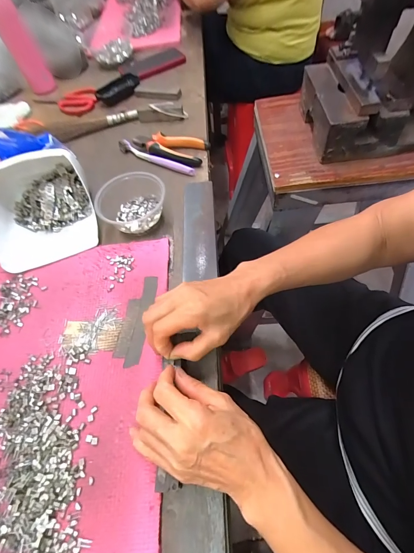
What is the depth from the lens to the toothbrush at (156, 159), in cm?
53.8
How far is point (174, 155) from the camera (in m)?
0.532
